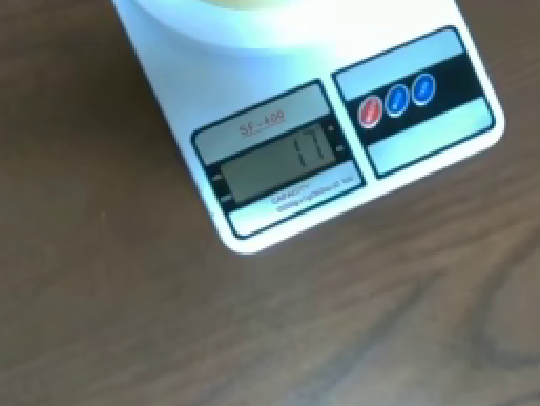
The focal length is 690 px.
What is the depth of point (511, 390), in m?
0.341
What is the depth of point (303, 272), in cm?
33.6
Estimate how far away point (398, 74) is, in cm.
33.0
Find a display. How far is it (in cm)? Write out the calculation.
Location: (297, 154)
Opposite edges: (229, 185), (329, 141)
Apparent span = sqrt((329 - 229)^2 + (185 - 141)^2) = 109 px
Real span ≈ 5.2 cm
Distance = focal length * real span / apparent span = 690 * 5.2 / 109 = 32.9 cm
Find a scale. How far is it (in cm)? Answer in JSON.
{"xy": [324, 91], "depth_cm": 32.5}
